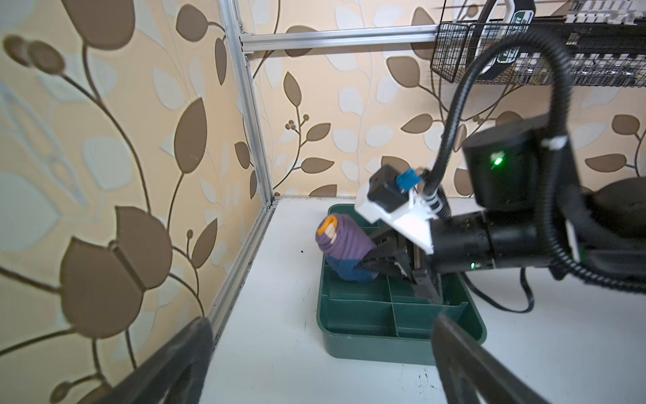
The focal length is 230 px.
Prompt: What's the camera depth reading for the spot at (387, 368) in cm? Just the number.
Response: 35.2

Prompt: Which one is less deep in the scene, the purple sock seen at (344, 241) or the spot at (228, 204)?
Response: purple sock seen at (344, 241)

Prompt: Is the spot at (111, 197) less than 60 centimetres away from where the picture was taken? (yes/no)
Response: Yes

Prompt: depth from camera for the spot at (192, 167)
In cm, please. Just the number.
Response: 43.0

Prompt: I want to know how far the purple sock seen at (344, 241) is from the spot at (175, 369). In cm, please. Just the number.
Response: 21.0

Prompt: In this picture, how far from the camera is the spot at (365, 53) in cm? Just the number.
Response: 56.5

